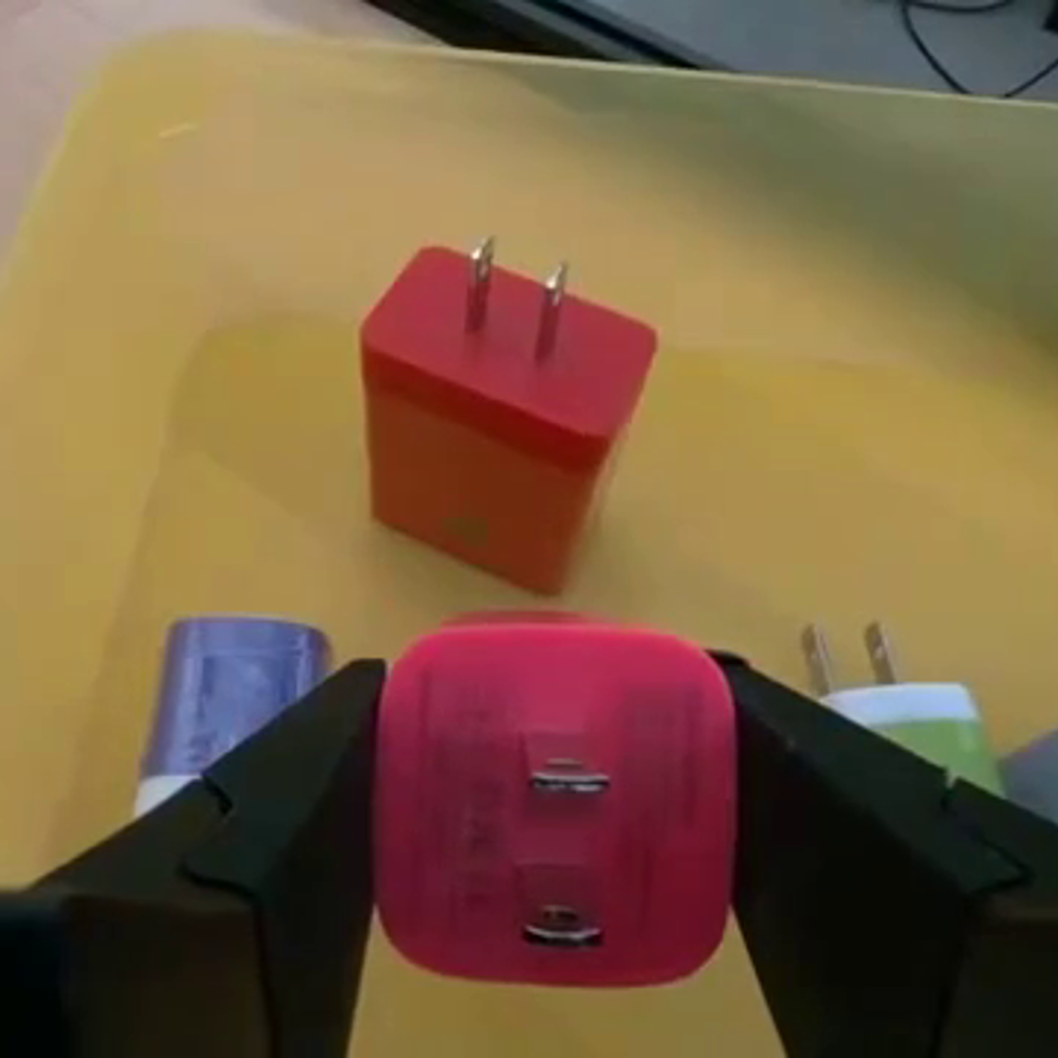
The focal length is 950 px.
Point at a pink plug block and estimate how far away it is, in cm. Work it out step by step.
Location: (551, 794)
Opposite edges: (547, 986), (562, 622)
Span in the image = √((562 − 547)² + (986 − 622)²) = 364 px
True span ≈ 3.3 cm
Depth = focal length × true span / span in the image = 950 × 3.3 / 364 = 8.6 cm
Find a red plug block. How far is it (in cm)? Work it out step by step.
Location: (504, 412)
Opposite edges: (362, 354), (605, 466)
Span in the image = √((605 − 362)² + (466 − 354)²) = 268 px
True span ≈ 4.4 cm
Depth = focal length × true span / span in the image = 950 × 4.4 / 268 = 15.6 cm
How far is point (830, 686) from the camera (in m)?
0.185
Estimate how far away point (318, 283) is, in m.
0.227
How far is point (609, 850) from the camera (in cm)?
8.5
